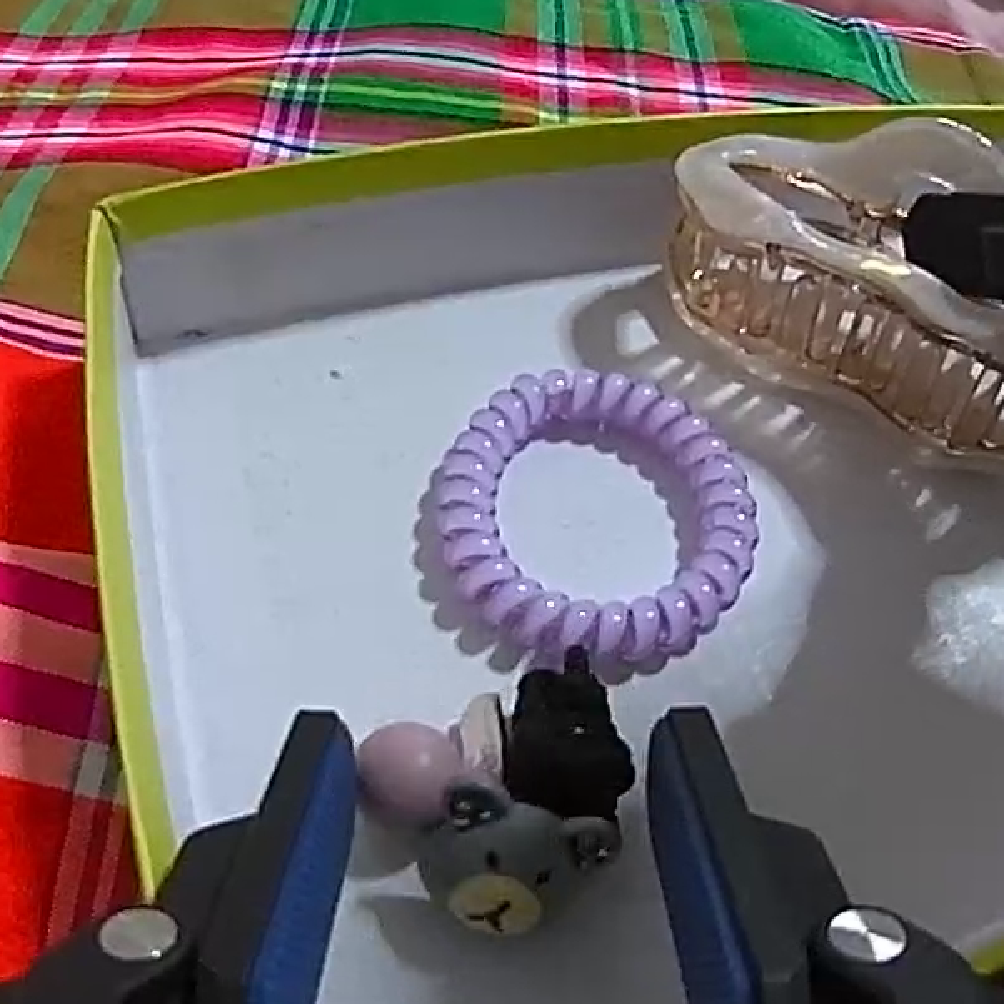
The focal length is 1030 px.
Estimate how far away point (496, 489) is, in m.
0.17
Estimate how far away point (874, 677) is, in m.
0.15
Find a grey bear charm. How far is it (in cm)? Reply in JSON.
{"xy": [496, 859], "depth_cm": 11.6}
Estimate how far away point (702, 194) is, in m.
0.17
